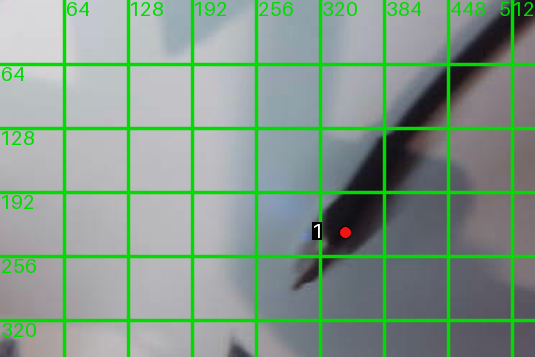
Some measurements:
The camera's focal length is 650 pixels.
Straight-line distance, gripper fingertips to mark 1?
The gap is 5.6 centimetres.
